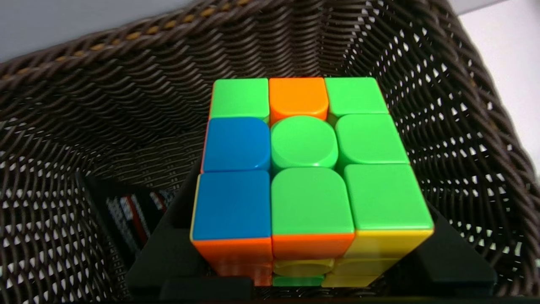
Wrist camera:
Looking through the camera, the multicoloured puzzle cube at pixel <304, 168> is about 3 inches away.
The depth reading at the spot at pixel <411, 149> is 8 inches.
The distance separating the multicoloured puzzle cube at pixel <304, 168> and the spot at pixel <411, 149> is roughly 6 inches.
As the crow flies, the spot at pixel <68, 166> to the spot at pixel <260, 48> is 7 inches.
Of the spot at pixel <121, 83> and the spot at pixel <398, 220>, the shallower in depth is the spot at pixel <398, 220>.
